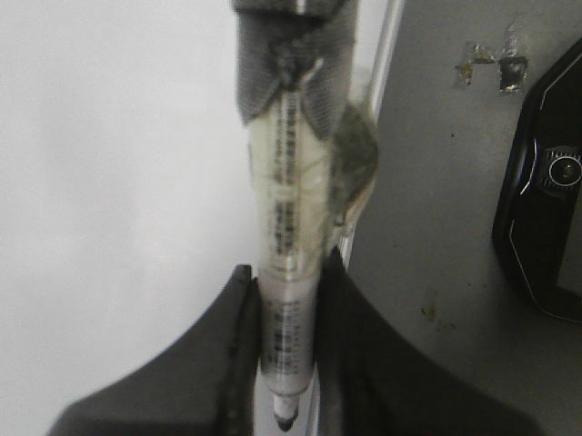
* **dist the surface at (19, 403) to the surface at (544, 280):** 88.7 centimeters
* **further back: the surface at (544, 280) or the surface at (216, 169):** the surface at (544, 280)
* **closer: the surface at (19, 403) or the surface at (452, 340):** the surface at (19, 403)
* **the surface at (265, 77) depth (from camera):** 7.9 centimeters
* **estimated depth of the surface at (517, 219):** 86.7 centimeters
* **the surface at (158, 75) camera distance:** 23.3 centimeters
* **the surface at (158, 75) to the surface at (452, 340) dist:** 92.3 centimeters
